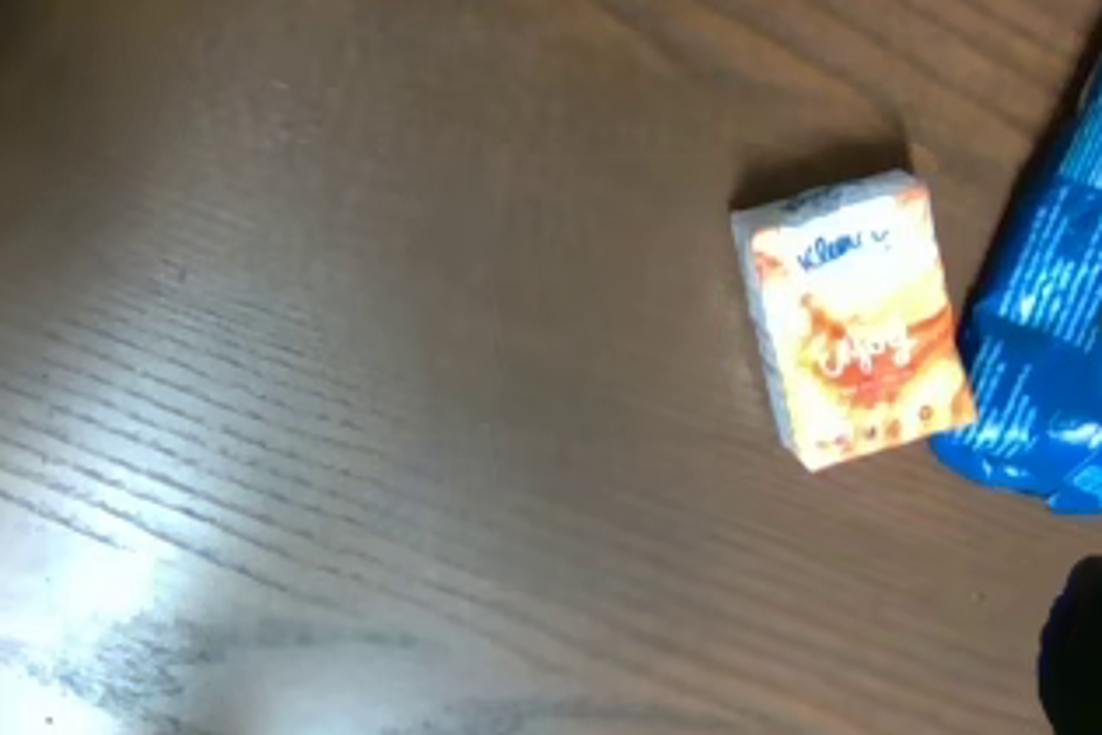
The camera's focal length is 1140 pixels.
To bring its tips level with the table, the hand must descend twenty-three centimetres.
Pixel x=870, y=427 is three centimetres above the table.
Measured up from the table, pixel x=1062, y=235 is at two centimetres.
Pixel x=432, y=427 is zero centimetres above the table.
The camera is thirty-two centimetres above the table.
